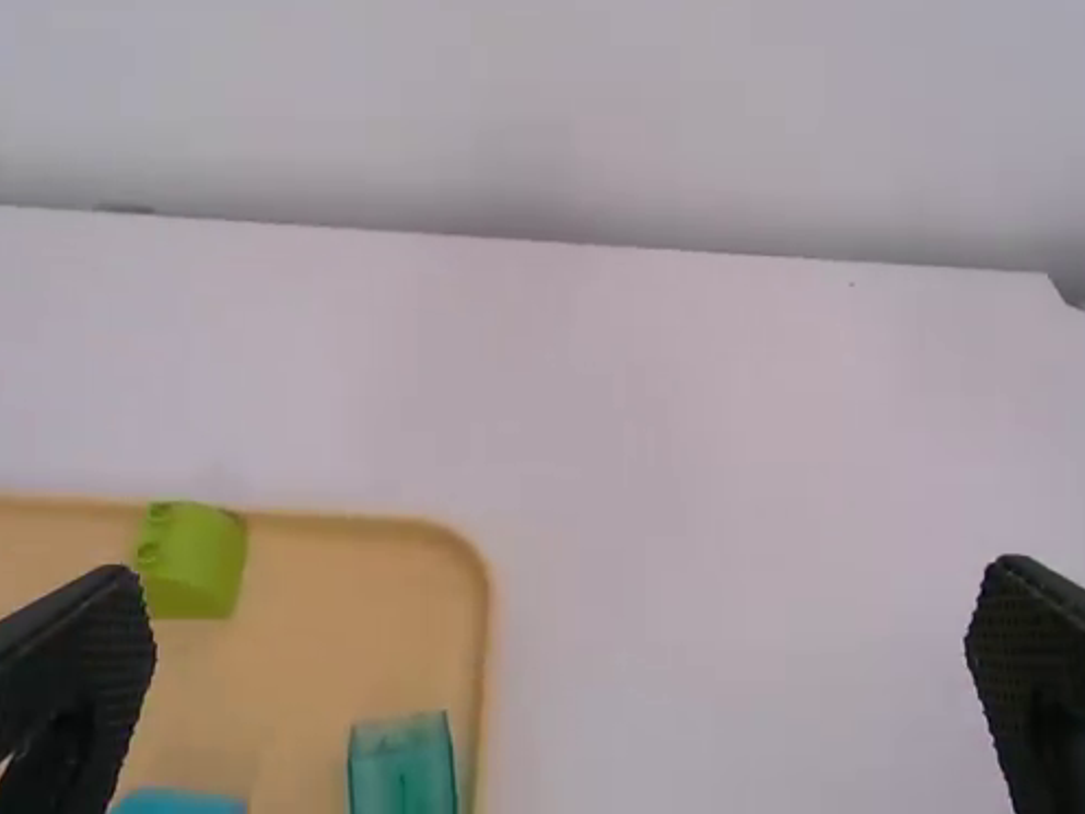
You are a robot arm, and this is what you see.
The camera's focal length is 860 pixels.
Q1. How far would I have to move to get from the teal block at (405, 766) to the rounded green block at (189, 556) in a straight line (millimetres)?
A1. 108 mm

